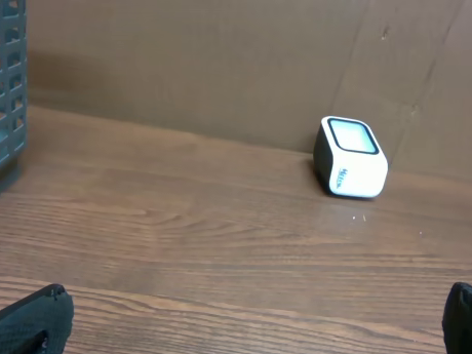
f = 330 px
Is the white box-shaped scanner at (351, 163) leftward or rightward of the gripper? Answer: Right.
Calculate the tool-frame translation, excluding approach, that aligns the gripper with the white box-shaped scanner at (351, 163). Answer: Right: 147 millimetres, down: 110 millimetres.
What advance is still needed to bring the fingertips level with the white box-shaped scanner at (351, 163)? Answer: 374 millimetres.
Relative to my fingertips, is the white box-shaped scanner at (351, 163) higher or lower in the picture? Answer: Higher.
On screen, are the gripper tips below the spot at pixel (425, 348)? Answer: No.
